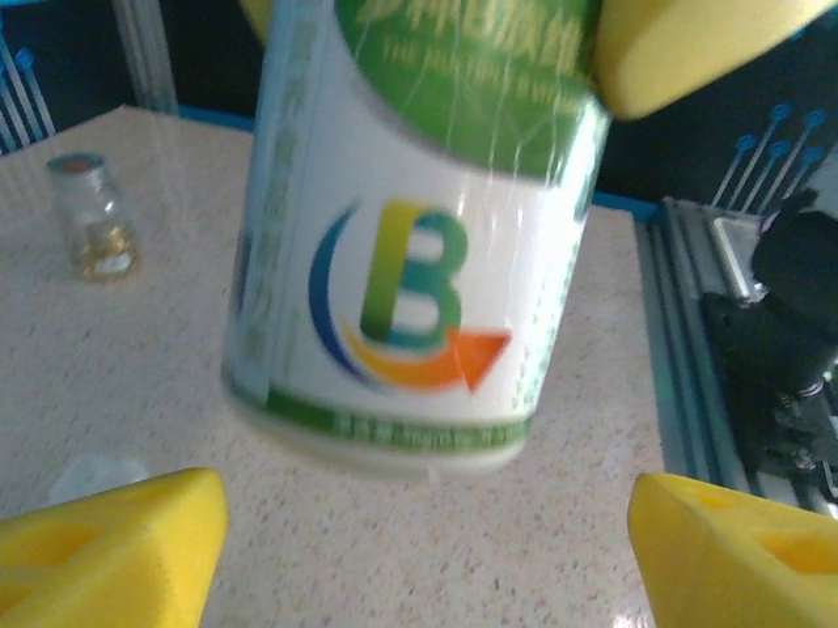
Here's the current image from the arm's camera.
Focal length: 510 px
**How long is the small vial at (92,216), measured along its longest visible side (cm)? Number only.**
9.9

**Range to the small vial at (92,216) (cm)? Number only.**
38.3

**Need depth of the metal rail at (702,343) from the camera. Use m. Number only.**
0.437

